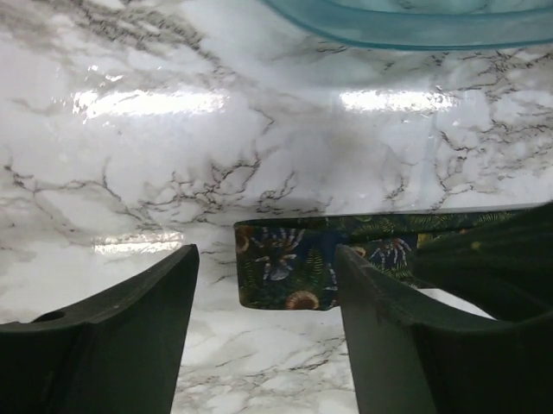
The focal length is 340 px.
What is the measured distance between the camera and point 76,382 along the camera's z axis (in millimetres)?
62

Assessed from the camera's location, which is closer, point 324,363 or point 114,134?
point 114,134

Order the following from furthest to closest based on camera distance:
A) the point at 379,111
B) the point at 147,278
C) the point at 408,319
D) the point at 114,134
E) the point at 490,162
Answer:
the point at 490,162 > the point at 379,111 > the point at 114,134 > the point at 147,278 > the point at 408,319

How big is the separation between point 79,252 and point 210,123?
117mm

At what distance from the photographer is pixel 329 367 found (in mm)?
262

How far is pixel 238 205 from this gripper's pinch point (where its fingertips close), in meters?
0.08

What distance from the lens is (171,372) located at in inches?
4.46

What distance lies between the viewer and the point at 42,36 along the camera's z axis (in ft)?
0.60

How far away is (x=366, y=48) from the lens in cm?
21.2

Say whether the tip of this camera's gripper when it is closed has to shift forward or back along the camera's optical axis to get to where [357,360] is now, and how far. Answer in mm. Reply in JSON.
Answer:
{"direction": "back", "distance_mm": 39}

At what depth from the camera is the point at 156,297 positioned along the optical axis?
100mm

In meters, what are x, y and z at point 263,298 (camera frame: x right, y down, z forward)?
(-0.008, 0.050, 0.191)

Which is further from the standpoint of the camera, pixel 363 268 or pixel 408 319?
pixel 363 268

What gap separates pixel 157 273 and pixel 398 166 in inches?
7.17

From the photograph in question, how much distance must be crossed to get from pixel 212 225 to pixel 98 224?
7.1 centimetres

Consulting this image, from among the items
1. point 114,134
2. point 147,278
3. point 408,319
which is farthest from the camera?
point 114,134

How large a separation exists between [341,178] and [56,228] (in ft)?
0.60

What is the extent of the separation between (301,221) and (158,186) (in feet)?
0.31

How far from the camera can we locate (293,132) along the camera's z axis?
0.711 feet

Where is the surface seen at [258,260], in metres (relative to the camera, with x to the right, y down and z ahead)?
(-0.011, 0.028, 0.194)

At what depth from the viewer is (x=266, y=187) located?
22.2 cm

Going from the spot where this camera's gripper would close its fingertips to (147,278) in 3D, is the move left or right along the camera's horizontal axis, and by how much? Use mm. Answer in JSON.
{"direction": "left", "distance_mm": 34}

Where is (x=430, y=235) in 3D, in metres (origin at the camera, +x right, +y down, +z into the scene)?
(0.107, 0.018, 0.237)

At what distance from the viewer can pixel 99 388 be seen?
0.07 m

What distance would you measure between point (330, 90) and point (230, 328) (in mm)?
176

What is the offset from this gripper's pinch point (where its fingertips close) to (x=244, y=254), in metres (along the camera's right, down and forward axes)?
(-0.014, 0.007, 0.048)

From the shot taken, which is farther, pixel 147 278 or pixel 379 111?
pixel 379 111
